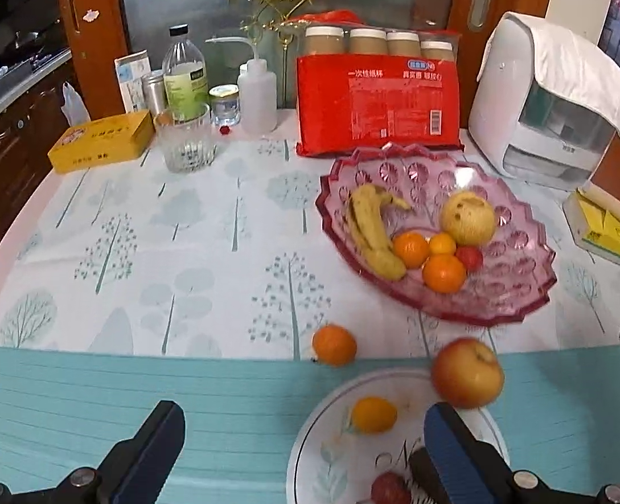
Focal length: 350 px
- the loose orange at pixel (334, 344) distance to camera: 11.1 in
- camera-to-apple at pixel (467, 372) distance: 9.8 in
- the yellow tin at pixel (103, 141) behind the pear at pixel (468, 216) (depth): 5.4 in
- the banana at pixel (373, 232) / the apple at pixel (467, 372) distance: 6.2 in
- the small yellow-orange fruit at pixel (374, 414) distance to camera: 10.0 in
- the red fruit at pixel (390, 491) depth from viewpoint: 8.1 in
